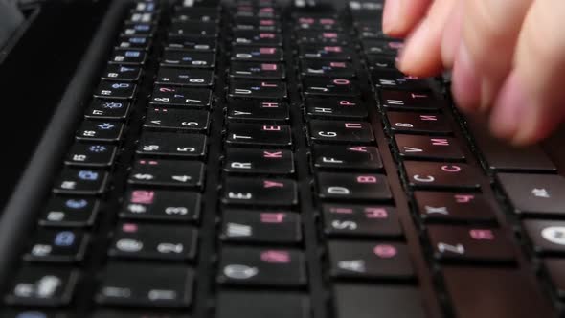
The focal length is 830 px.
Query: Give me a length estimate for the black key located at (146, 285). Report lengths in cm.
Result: 1.5 cm.
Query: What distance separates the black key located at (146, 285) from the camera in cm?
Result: 13.6 cm.
